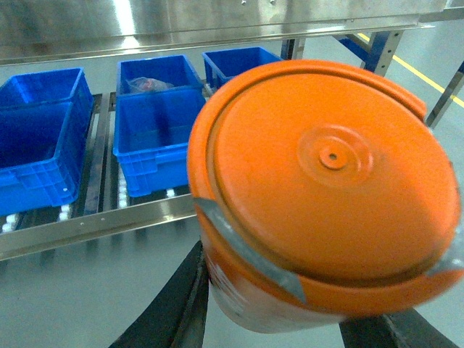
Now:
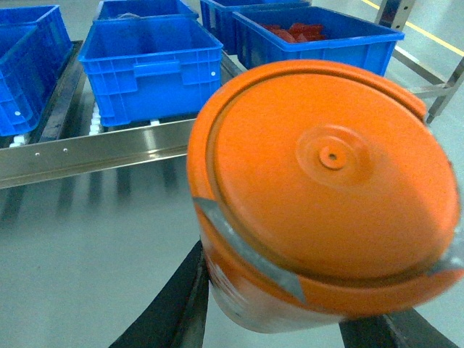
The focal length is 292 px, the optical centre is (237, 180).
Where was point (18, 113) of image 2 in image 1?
[65, 189]
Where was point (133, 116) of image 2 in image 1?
[152, 187]
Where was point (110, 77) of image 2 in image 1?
[137, 163]
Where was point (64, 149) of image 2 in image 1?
[102, 219]
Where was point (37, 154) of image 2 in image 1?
[82, 223]
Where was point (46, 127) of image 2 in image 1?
[87, 200]
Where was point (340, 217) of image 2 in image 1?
moved
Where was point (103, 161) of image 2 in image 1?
[130, 224]
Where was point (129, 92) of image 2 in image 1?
[151, 172]
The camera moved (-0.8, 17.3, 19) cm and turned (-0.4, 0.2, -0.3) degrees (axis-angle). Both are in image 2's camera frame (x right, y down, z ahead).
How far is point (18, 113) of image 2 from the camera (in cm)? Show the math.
Same point in image 1: (65, 189)
Lens distortion: small
Without the rotation = (65, 189) rotated by (0.4, -0.2, 0.3) degrees = (64, 186)
Shift in y = 186 - 113 = 73 px
Pixels from centre = 186 - 180 = 6 px
Depth = (focal length · move down - pixels from centre · move ahead) / shift = (292 · 17.3 - 6 · 19) / 73 = (5051.6 - 114) / 73 = 4937.6 / 73 = 67.6 cm
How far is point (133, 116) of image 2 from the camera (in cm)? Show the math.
Same point in image 1: (152, 187)
Lens distortion: small
Without the rotation = (152, 187) rotated by (0.4, -0.2, 0.3) degrees = (151, 185)
Shift in y = 185 - 116 = 69 px
Pixels from centre = 185 - 180 = 5 px
Depth = (focal length · move down - pixels from centre · move ahead) / shift = (292 · 17.3 - 5 · 19) / 69 = (5051.6 - 95) / 69 = 4956.6 / 69 = 71.8 cm
